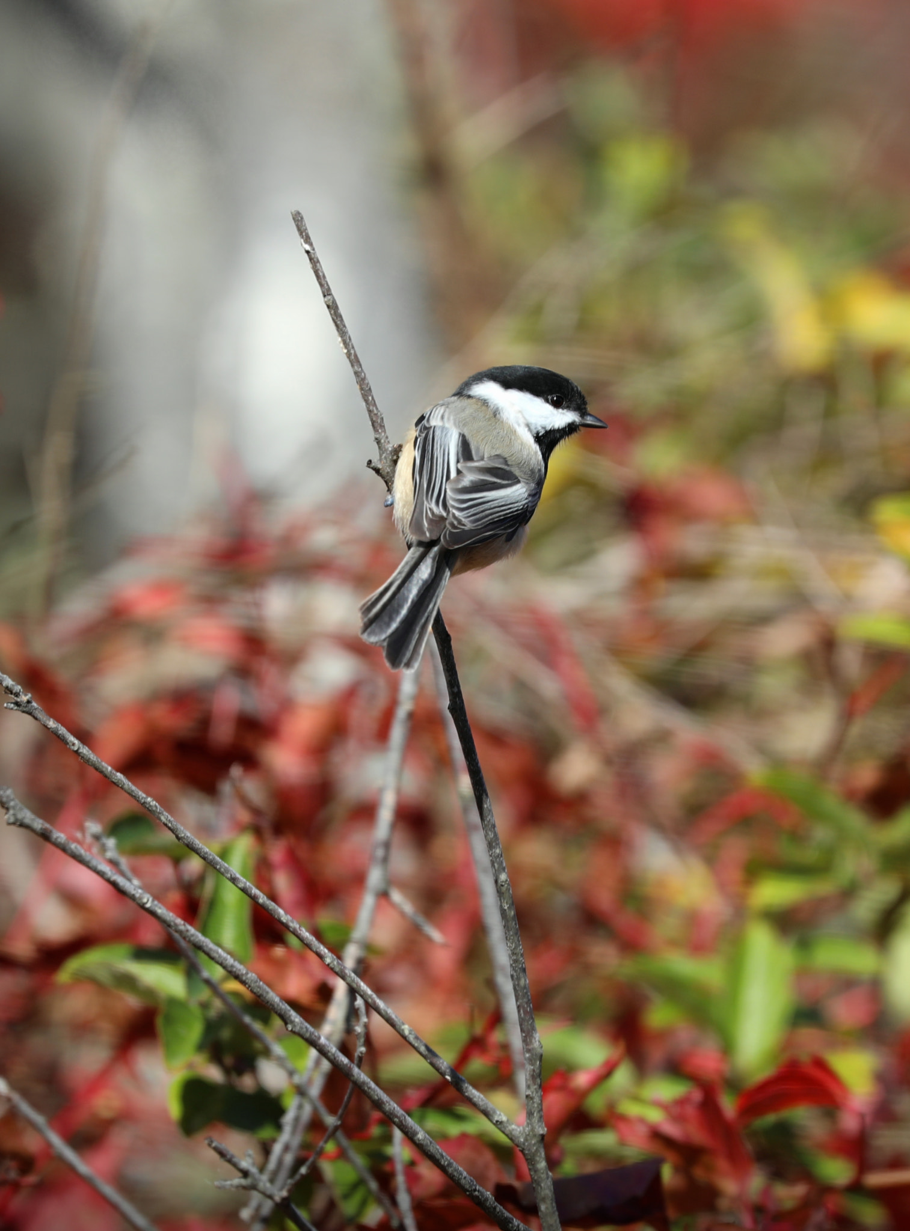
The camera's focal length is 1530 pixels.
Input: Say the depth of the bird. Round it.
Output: 16 in
